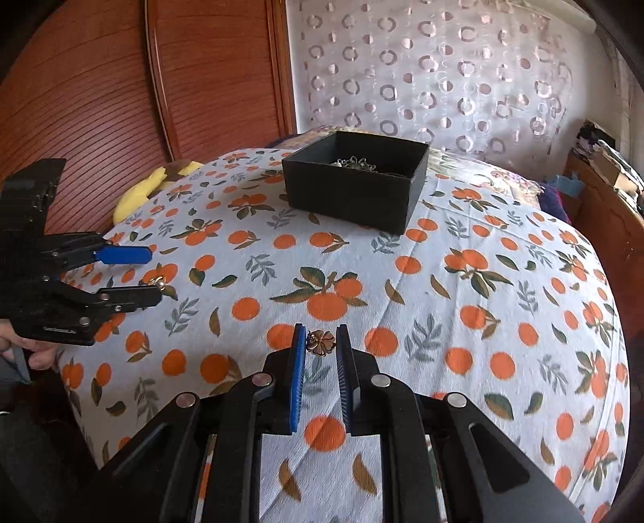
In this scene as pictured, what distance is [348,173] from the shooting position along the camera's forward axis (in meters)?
0.199

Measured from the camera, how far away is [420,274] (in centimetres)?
18.3

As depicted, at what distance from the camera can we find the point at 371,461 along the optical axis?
97 millimetres

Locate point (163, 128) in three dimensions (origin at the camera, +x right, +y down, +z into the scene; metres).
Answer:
(-0.577, -0.526, 0.662)

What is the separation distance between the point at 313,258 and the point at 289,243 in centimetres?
3.1

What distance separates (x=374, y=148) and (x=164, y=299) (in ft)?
0.955

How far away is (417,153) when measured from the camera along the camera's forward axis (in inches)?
10.20

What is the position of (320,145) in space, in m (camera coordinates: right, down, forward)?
(-0.001, -0.152, 0.271)

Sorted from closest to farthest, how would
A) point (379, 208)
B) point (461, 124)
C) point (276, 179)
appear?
point (379, 208) → point (276, 179) → point (461, 124)

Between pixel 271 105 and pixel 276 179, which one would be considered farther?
pixel 271 105

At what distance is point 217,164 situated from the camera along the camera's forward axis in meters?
0.410

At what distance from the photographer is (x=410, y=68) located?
4.404ft

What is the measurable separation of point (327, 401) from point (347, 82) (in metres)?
2.284

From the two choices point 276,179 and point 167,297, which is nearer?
point 167,297

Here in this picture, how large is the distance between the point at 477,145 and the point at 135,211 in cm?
217.6

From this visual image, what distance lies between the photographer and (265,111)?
109.4 cm

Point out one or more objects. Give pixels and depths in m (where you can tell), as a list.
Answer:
- ring [157,281]
- bronze flower-shaped jewel [320,342]: 0.120 m
- black open box [356,182]: 0.202 m
- wooden headboard [101,100]

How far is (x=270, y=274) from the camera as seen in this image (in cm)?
19.5
